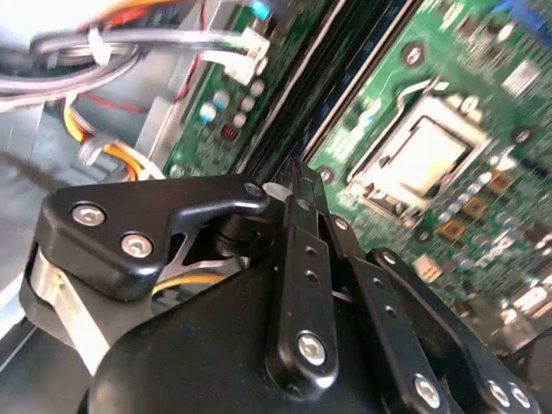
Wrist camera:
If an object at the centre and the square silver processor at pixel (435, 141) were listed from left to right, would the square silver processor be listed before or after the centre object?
After
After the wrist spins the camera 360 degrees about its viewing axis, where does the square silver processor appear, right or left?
Right
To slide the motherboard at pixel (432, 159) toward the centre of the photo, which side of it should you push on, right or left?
Right
